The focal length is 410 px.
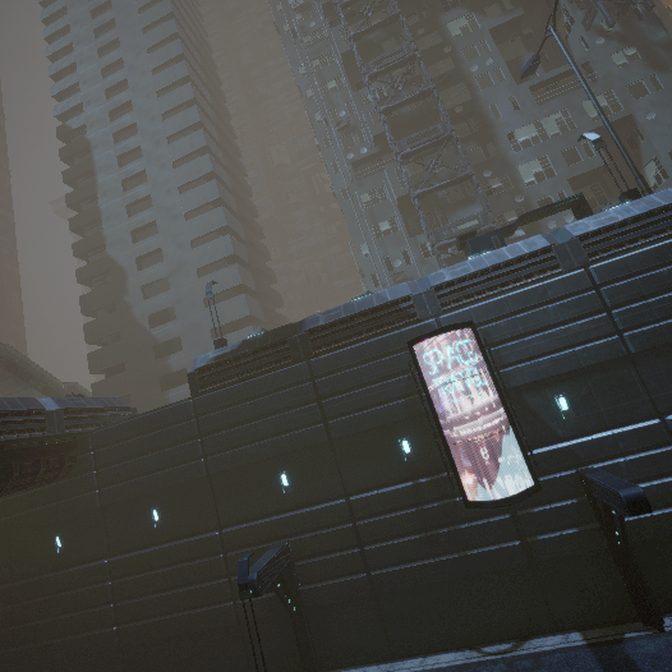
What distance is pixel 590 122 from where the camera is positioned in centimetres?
3140

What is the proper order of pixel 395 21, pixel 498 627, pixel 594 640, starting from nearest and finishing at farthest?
pixel 594 640
pixel 498 627
pixel 395 21

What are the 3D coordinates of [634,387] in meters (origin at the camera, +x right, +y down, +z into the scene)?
(10.96, 1.85, 16.09)

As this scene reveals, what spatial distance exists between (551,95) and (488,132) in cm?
598

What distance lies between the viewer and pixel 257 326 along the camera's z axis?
39145 millimetres

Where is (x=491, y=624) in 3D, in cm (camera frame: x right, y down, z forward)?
(559, 1047, 1600)

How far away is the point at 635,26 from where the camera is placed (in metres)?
31.7

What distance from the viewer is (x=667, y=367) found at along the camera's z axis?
52.4ft

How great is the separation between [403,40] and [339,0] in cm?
696

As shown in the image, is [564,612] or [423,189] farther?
[423,189]

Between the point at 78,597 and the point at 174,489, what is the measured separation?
6.85 meters

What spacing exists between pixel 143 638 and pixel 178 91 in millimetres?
45118

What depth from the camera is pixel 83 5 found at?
44.9 m

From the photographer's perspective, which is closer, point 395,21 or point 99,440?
point 99,440

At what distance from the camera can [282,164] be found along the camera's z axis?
71.8 metres

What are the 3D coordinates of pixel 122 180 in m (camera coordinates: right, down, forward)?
(-22.20, -16.10, 39.99)

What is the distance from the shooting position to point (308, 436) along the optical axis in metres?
18.1

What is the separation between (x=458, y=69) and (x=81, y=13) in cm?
4502

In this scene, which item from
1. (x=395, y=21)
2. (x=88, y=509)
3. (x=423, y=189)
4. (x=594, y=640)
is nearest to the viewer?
(x=594, y=640)

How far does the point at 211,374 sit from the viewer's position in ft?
65.8

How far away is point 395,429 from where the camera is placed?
57.7 ft

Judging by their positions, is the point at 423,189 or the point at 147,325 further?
the point at 147,325

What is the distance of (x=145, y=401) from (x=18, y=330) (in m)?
53.0
